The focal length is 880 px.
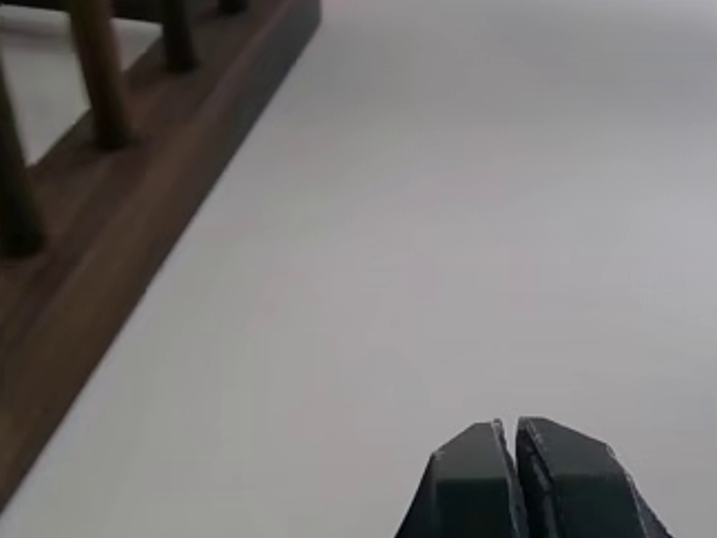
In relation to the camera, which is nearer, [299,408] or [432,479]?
[432,479]

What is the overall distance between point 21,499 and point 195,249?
0.068 meters

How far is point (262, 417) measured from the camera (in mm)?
147

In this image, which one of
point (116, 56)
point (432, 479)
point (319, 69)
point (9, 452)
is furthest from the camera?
point (319, 69)

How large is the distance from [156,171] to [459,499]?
4.64 inches

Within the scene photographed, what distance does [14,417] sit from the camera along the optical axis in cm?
13.1

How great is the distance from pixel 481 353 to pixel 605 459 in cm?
7.8

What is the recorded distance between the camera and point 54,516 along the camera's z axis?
13.0 centimetres

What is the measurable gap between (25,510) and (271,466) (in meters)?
0.037

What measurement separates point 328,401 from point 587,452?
0.236 ft

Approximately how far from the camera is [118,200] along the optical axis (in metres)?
0.166

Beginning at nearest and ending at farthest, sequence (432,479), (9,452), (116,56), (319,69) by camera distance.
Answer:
(432,479), (9,452), (116,56), (319,69)

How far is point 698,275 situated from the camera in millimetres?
180

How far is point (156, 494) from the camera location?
134 millimetres

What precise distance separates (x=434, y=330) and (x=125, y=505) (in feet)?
0.211

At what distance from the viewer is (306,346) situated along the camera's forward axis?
16.1cm

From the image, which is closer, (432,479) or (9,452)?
(432,479)

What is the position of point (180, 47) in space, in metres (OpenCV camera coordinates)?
(-0.040, -0.049, 0.207)

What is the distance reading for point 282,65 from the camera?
24.5 centimetres

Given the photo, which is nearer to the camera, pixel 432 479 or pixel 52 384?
pixel 432 479

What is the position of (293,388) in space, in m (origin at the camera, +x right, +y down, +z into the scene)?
(-0.011, 0.021, 0.152)

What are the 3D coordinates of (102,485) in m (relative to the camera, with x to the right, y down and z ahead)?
(-0.039, 0.033, 0.135)

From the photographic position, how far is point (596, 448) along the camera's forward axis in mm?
85
